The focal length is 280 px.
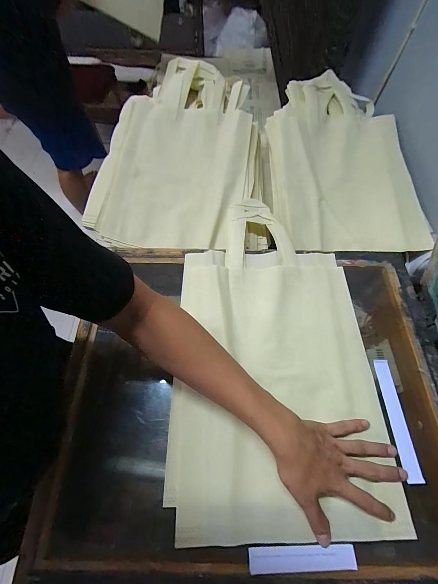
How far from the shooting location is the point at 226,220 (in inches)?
23.59

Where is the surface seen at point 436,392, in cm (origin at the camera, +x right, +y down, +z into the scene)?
(33.7, 15.6, 43.5)

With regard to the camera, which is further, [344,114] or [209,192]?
[344,114]

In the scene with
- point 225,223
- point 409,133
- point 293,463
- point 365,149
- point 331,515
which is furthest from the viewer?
point 409,133

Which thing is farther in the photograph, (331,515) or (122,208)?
(122,208)

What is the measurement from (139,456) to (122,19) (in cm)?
135.6

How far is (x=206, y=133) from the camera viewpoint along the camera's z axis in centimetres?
71.9

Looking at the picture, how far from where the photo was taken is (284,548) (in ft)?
1.132

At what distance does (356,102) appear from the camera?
2.735 ft

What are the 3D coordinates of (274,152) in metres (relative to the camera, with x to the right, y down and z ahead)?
(0.152, -0.384, 0.771)

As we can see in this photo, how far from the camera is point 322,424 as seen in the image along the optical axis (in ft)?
1.295

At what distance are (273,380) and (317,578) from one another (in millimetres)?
231

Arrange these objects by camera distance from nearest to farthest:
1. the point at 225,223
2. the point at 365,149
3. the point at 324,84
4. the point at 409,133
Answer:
1. the point at 225,223
2. the point at 365,149
3. the point at 324,84
4. the point at 409,133

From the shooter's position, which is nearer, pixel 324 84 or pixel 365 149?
pixel 365 149

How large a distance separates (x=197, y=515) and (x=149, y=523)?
0.132 m

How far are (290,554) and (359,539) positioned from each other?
0.087 meters

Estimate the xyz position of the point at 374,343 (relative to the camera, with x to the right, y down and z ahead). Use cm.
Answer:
(31.7, 10.5, 57.2)

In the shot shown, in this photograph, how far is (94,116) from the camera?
7.149 feet

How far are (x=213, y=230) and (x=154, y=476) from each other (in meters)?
0.469

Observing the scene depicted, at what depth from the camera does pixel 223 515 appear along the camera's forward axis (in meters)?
0.354

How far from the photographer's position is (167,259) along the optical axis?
55.5 cm

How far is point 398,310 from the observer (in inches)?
19.99

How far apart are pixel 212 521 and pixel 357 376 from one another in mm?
288
